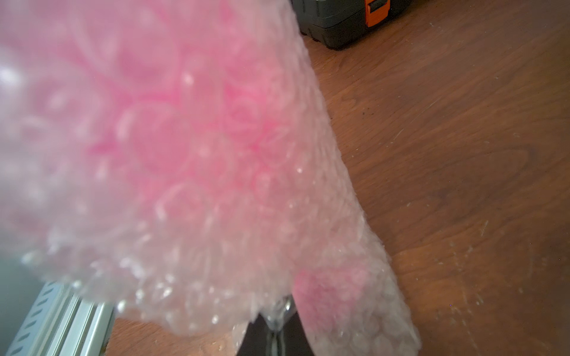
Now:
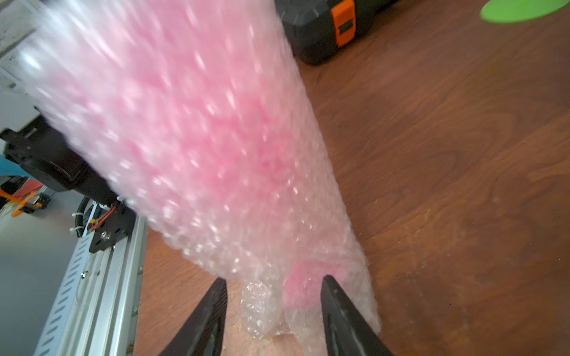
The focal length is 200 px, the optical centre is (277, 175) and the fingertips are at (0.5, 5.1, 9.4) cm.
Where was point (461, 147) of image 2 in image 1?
[536, 141]
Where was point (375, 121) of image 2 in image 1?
[411, 107]
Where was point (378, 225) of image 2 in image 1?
[410, 236]
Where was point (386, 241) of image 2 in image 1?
[421, 260]
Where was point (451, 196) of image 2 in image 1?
[523, 206]
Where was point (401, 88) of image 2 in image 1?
[446, 69]
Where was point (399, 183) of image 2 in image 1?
[441, 183]
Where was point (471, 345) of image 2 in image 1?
out of view
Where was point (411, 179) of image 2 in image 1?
[460, 179]
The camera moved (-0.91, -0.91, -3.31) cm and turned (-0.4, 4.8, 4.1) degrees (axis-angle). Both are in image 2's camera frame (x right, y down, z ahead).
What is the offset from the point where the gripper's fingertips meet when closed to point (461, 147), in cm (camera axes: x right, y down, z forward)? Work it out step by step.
In image 1: (536, 141)
Lens distortion: small
Corrected for the turn = (536, 141) rotated by (0.4, -4.8, -4.1) degrees = (493, 127)
Disparity in x = 493 - 461 = 32 px
Pixels from centre = 493 - 277 = 216 px
Depth = (focal length * move right - pixels from centre * move ahead) / disparity = (200 * (-0.91) - 216 * (-3.31)) / 32 = (-182 - (-714.96)) / 32 = 532.96 / 32 = 16.7 cm
Right of the camera: about 15.5 cm
Down from the camera: about -2.2 cm
Offset = (right, down, depth) - fingertips = (15.5, -2.2, 16.7) - (0.5, 5.1, 9.4) = (15.0, -7.3, 7.3) cm
Between the fingers? no
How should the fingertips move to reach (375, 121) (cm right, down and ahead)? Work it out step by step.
In image 1: (411, 107)
Lens distortion: small
Corrected for the turn = (411, 107) rotated by (0.4, -4.8, -4.1) degrees = (383, 100)
Disparity in y = 100 - 121 = -21 px
Pixels from centre = 100 - 175 = -75 px
Depth = (focal length * move down - pixels from centre * move ahead) / disparity = (200 * (-0.91) - (-75) * (-3.31)) / (-21) = (-182 - 248.25) / (-21) = -430.25 / (-21) = 20.5 cm
Right of the camera: about 10.2 cm
Down from the camera: about -5.2 cm
Offset = (right, down, depth) - fingertips = (10.2, -5.2, 20.5) - (0.5, 5.1, 9.4) = (9.7, -10.3, 11.1) cm
Between the fingers? no
